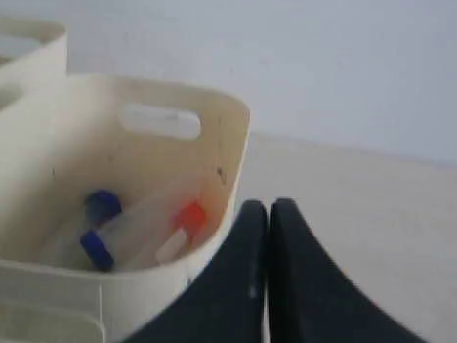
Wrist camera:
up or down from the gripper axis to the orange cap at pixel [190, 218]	Down.
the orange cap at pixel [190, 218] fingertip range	38.0 cm.
